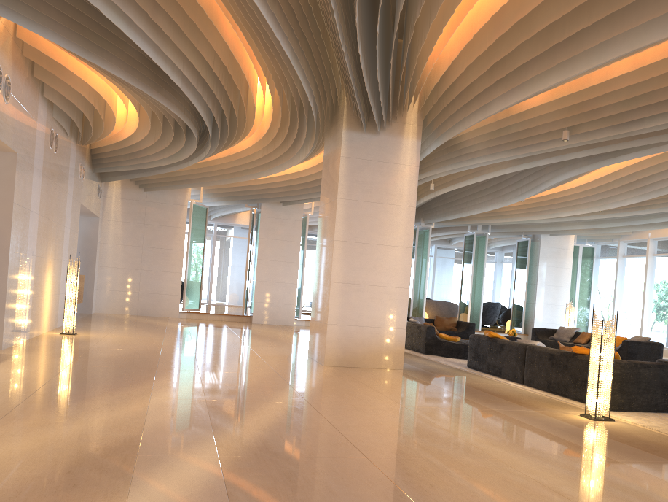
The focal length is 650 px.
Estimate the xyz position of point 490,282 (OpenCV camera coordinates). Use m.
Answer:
(7.09, 1.40, 29.07)

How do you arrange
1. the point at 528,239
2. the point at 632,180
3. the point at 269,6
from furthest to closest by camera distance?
the point at 528,239 → the point at 632,180 → the point at 269,6

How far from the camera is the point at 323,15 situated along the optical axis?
702 centimetres

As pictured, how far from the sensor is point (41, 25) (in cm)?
689

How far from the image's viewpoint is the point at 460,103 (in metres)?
8.65

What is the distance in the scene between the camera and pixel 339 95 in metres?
9.97

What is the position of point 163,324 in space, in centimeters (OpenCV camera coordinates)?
(-413, 178, 1565)

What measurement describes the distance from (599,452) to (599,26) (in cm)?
382

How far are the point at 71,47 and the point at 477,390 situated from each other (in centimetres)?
621

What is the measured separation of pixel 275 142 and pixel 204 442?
29.0ft

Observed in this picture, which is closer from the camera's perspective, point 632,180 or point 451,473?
point 451,473

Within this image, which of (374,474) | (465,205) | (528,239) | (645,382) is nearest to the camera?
(374,474)

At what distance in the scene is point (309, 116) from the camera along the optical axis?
1181 cm

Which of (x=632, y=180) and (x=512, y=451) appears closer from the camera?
(x=512, y=451)

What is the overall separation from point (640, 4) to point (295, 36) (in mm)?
3282

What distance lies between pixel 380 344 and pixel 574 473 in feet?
18.0

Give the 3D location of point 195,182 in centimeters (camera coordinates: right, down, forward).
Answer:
(-352, -174, 1665)

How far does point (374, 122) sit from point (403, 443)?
6066mm

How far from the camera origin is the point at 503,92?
25.2 feet

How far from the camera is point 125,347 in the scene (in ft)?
32.6

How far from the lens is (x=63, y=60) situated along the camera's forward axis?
9.15 metres

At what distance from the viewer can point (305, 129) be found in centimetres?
1077
